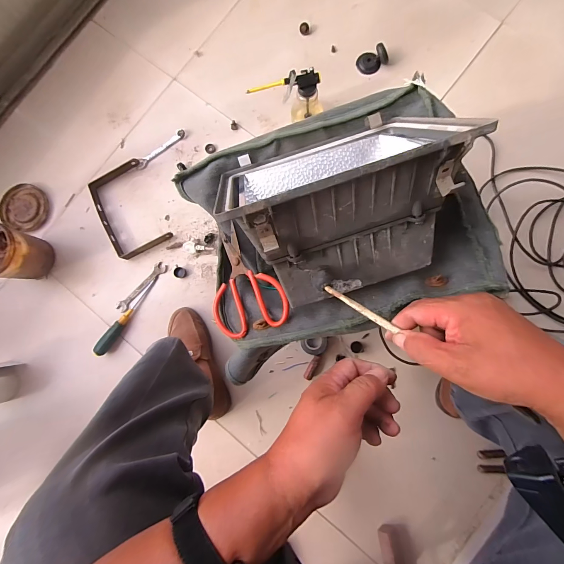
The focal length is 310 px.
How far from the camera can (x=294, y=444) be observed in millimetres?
244

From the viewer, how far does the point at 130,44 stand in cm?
81.1

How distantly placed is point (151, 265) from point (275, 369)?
399 mm

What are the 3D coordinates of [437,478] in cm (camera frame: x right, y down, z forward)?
(33.5, 42.3, 66.0)

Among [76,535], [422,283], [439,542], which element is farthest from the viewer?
[439,542]

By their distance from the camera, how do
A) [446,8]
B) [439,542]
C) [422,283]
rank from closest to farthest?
[422,283]
[439,542]
[446,8]

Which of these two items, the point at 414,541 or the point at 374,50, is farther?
the point at 374,50

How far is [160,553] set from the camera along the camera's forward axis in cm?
21.3

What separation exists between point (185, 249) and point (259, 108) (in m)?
0.407

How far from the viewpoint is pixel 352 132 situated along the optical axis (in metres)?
0.434

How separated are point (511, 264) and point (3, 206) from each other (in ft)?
4.041

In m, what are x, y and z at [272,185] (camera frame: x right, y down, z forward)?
(-0.013, -0.131, 0.416)

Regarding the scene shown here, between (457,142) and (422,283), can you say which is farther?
(422,283)

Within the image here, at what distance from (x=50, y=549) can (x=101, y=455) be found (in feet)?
0.259

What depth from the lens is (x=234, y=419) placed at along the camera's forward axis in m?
0.722

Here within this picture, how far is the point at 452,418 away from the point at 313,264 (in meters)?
0.558

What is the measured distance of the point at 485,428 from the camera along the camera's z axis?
0.494 meters

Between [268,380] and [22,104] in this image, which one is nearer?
[268,380]

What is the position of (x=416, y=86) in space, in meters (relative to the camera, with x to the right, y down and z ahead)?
(0.174, -0.252, 0.395)

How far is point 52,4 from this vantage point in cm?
78.3

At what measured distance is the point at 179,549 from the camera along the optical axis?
21.7 cm

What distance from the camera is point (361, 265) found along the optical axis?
1.216 ft

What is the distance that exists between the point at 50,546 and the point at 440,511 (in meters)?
0.721
